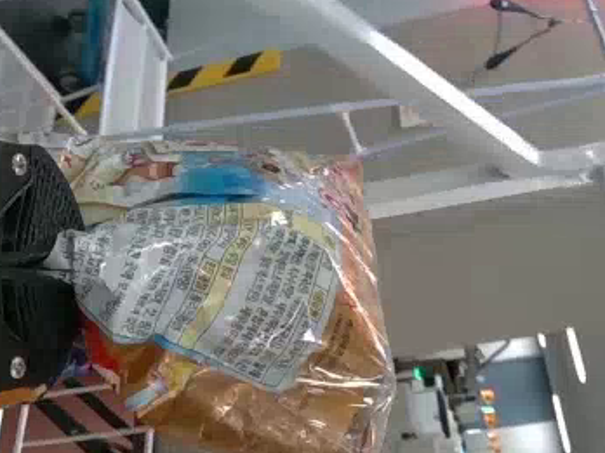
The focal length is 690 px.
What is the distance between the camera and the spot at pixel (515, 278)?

About 5.7 feet from the camera.

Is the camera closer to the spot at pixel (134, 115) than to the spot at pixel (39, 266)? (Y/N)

N.

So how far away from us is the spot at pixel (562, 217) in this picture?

Looks like 5.1 feet.

